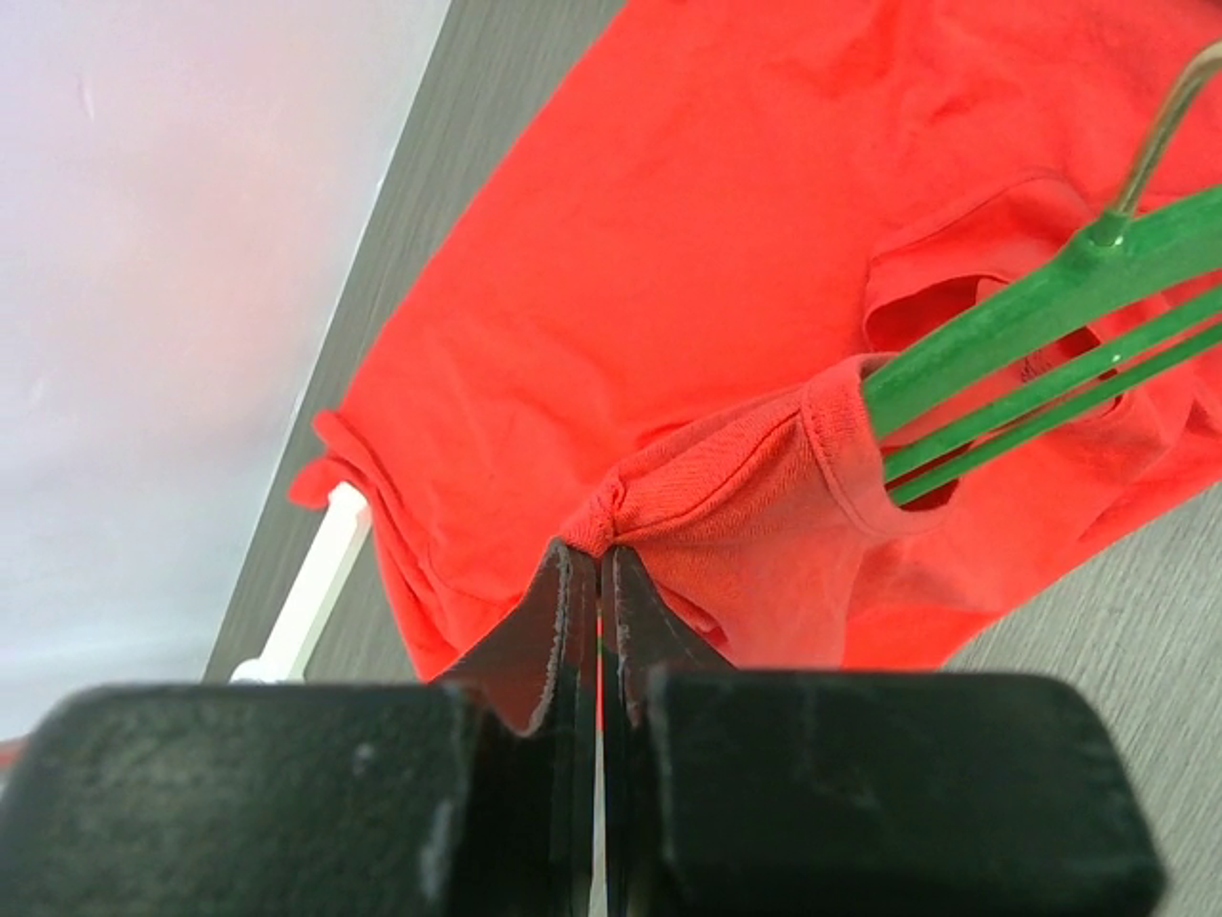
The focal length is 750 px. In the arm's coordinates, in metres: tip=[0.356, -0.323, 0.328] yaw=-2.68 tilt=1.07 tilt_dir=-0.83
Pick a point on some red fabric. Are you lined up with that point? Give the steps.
Red fabric: at (745, 205)
Where the gripper would land if lowered vertically: (844, 556)
Gap right in the image ≈ -0.049 m
Gap up in the image ≈ 0.213 m
Image right, in the arm's axes = (cos(yaw), sin(yaw)) = (cos(-2.68), sin(-2.68)) = (-0.895, -0.445)
Image up, in the arm's axes = (-sin(yaw), cos(yaw)) = (0.445, -0.895)
Move = gap right · image right + gap up · image up = -0.049 · (-0.895, -0.445) + 0.213 · (0.445, -0.895) = (0.139, -0.169) m
Target = tip + move = (0.356, -0.323) + (0.139, -0.169) = (0.495, -0.492) m
Length of the move = √(0.139² + (-0.169)²) = 0.219 m
Lined up (within 0.02 m)? 0.219 ≥ 0.02, so no
